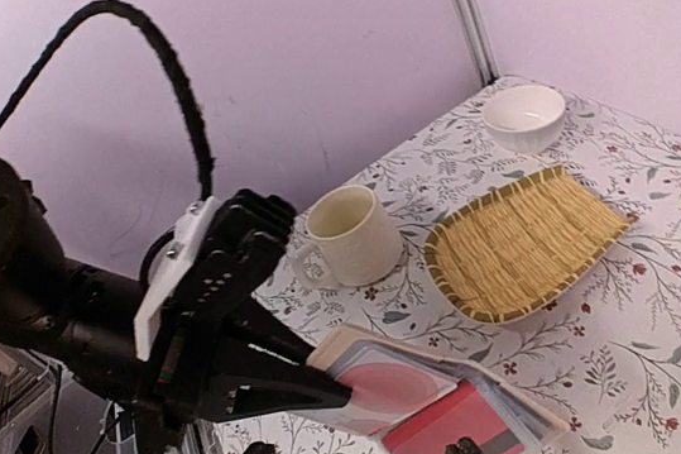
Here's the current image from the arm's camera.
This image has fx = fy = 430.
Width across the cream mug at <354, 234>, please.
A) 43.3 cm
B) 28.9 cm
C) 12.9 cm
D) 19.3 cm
C)
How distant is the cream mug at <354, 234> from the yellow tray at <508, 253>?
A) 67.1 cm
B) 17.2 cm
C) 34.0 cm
B)
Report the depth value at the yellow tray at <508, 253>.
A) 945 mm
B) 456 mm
B)
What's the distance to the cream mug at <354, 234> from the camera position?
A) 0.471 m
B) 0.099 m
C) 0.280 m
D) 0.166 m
A)
